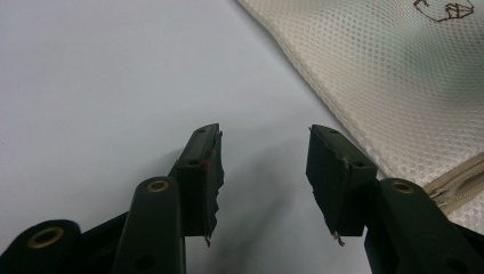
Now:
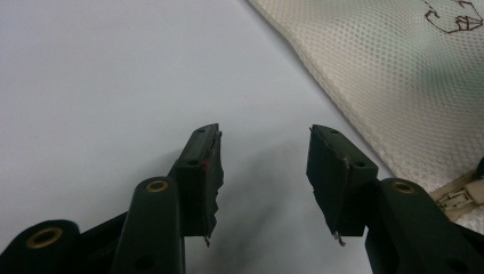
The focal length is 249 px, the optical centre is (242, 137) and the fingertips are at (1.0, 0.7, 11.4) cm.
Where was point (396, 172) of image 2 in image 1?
[384, 169]
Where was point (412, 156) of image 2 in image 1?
[400, 151]
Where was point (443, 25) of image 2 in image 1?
[433, 14]
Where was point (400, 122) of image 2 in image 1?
[388, 116]
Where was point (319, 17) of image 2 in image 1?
[302, 8]
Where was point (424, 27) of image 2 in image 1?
[412, 16]
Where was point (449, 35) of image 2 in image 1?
[439, 24]
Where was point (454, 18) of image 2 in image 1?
[444, 6]
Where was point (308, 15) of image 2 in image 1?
[291, 6]
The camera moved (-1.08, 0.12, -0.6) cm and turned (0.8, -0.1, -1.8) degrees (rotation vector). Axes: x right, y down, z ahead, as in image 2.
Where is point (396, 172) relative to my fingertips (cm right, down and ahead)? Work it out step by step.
In image 1: (384, 169)
Lens distortion: small, but the shift is too small to rely on once the turn is undone
Depth: about 13.8 cm
Right of the camera: about 8.7 cm
Down from the camera: about 2.0 cm
Offset = (right, down, depth) - fingertips = (8.7, 2.0, 13.8) - (1.0, 0.7, 11.4) = (7.7, 1.3, 2.4) cm
Would closing now pinch that exact spot? no
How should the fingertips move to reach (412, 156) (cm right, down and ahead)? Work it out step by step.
In image 1: (400, 151)
Lens distortion: small
Without the rotation = (400, 151) rotated by (-0.8, 0.1, 1.8) degrees = (400, 159)
Shift in x = 400 - 412 = -12 px
Pixels from centre = 400 - 242 = 158 px
Depth = (focal length * move right - pixels from centre * move ahead) / shift = (249 * (-1.08) - 158 * (-0.6)) / (-12) = (-268.92 - (-94.8)) / (-12) = -174.12 / (-12) = 14.5 cm
Right of the camera: about 10.1 cm
Down from the camera: about 1.2 cm
Offset = (right, down, depth) - fingertips = (10.1, 1.2, 14.5) - (1.0, 0.7, 11.4) = (9.1, 0.5, 3.1) cm
Would closing now pinch that exact spot? no
